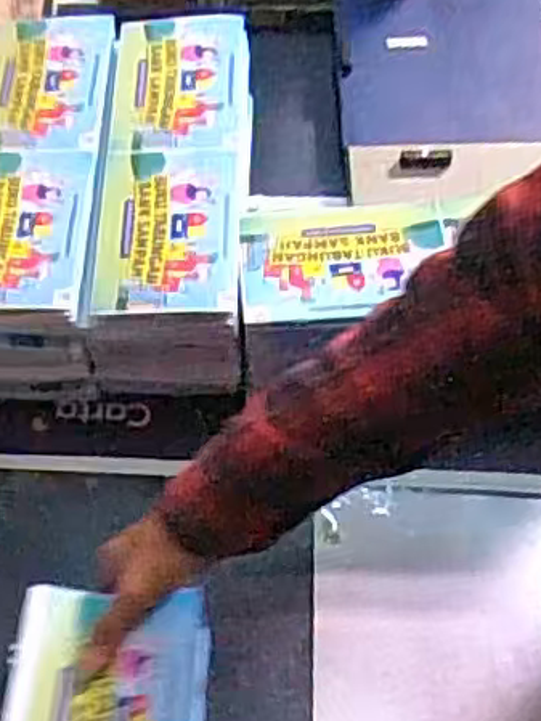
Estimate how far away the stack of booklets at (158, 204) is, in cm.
75.4
